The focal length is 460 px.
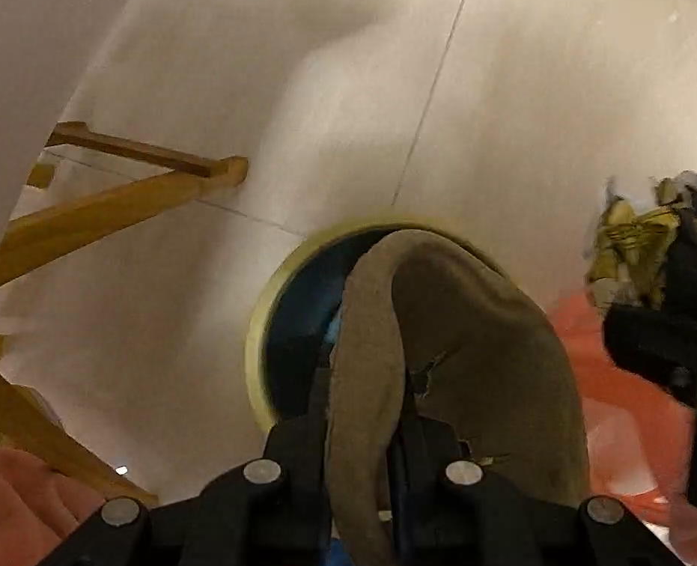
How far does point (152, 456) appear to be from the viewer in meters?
0.600

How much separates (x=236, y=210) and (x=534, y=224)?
16.54 inches

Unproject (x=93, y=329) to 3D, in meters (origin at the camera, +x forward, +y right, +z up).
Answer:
(0.634, -0.392, -0.075)

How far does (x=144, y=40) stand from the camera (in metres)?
0.704

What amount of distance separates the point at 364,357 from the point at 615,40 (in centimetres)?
84.2

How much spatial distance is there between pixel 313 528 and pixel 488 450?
9.4 centimetres

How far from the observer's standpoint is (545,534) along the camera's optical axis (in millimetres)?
66

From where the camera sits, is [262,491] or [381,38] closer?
[262,491]

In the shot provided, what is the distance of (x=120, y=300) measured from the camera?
0.636 m

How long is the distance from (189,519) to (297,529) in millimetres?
20

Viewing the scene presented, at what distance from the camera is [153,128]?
2.206 feet

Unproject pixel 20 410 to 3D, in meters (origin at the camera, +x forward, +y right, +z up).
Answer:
(0.283, -0.255, -0.101)

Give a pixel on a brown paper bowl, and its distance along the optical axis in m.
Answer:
(474, 405), 0.152 m

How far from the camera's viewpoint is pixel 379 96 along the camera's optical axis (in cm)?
64.6

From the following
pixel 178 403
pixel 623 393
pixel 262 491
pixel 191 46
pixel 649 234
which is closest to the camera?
pixel 262 491

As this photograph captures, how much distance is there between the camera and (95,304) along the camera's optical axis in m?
0.639

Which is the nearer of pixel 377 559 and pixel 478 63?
pixel 377 559

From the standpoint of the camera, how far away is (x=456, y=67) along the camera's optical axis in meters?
0.644
